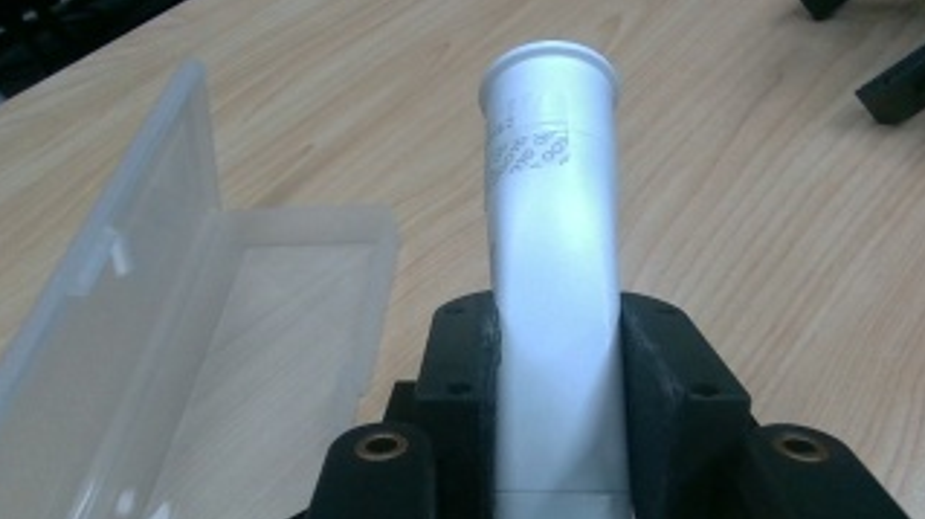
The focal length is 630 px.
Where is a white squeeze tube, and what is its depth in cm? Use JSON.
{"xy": [555, 271], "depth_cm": 9.7}
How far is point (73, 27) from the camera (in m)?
1.400
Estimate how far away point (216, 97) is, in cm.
33.2
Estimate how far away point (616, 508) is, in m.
0.087
